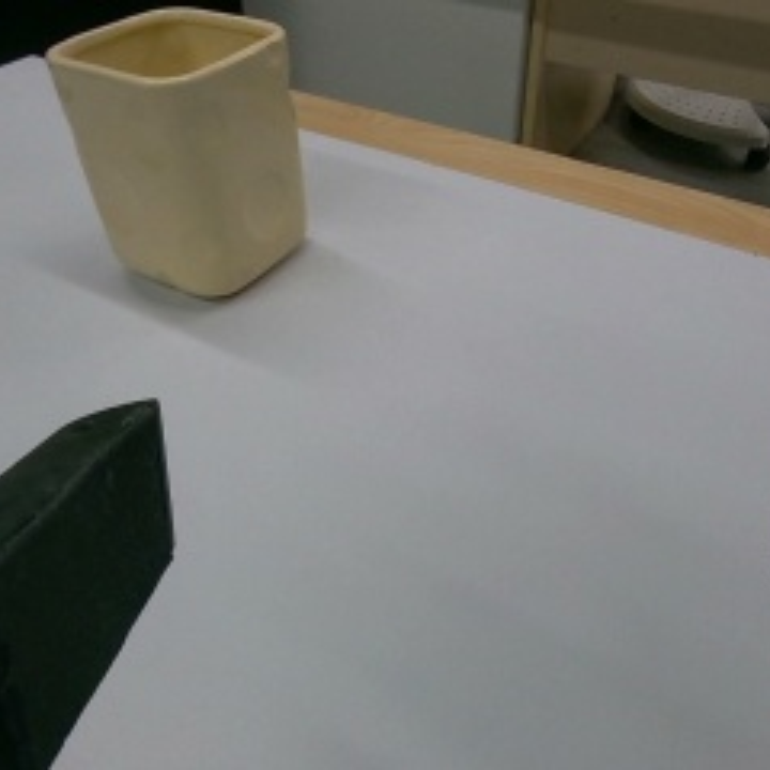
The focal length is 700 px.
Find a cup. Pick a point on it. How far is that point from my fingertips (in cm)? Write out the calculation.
Where the fingertips would meet: at (467, 438), depth ≈ 11.2 cm
Cup: at (181, 152), depth ≈ 27.9 cm
Forward = object depth - fingertip depth = 27.9 - 11.2 = 16.7 cm
Right of the fingertips ≈ -10.1 cm
Down from the fingertips ≈ -10.2 cm
Straight-line distance = sqrt(forward^2 + right^2 + down^2) = sqrt(16.7^2 + (-10.1)^2 + (-10.2)^2) = 22.0 cm
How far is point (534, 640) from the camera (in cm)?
21.4
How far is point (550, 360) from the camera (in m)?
0.308
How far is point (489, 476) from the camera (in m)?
0.260
